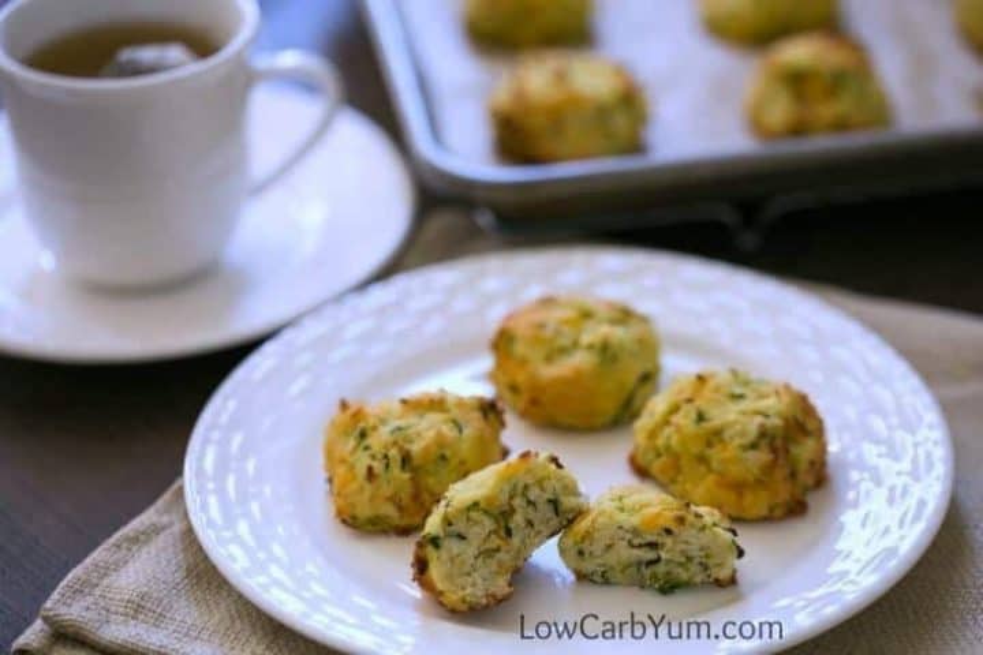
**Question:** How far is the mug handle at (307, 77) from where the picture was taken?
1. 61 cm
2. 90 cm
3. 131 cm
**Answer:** 2

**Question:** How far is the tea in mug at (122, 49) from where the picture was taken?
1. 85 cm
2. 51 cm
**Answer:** 1

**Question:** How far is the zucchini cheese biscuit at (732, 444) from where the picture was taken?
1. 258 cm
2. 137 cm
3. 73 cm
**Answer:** 3

